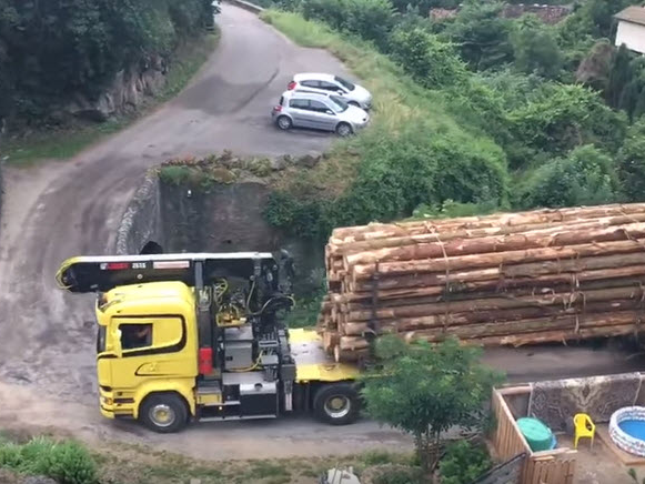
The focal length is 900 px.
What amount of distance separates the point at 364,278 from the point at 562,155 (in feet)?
71.7

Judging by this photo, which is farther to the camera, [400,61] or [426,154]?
[400,61]

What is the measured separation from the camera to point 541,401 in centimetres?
1595

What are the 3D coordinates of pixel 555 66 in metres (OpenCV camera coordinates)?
(14.48, -10.93, 55.63)

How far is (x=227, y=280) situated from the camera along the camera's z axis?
17531mm

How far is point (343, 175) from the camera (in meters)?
29.1

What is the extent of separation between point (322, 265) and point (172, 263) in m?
11.9

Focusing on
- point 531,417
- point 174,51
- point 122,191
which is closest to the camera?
point 531,417

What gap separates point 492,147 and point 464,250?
56.0 ft

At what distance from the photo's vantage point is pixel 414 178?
29594 millimetres

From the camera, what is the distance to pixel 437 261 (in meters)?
17.5

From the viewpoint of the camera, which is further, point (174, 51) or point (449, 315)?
point (174, 51)

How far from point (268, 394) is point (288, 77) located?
22945 millimetres

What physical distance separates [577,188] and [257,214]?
9.80 m

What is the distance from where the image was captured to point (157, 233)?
27625mm

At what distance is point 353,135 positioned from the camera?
3147 centimetres

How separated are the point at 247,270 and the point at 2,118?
1655 centimetres

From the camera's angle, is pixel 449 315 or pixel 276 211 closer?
pixel 449 315

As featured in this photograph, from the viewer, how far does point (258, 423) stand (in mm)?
17922

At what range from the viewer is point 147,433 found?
17.5 meters

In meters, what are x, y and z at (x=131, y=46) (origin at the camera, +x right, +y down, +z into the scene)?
(-6.72, -6.89, 31.50)

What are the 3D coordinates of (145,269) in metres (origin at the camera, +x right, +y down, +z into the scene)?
(-3.41, 0.53, 17.30)

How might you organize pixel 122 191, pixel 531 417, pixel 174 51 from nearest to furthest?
pixel 531 417, pixel 122 191, pixel 174 51
